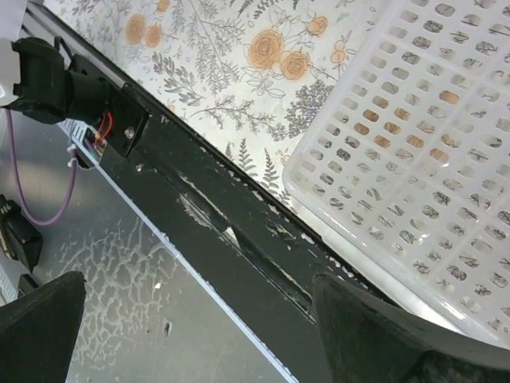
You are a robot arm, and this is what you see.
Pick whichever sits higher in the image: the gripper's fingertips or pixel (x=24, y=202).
In the image, pixel (x=24, y=202) appears higher than the gripper's fingertips.
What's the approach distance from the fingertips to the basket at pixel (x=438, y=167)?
3.6 inches along the approach axis.
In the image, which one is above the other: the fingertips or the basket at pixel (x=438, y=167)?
In the image, the basket at pixel (x=438, y=167) is above the fingertips.
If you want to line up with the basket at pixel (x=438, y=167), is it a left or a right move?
Right for the basket at pixel (x=438, y=167).
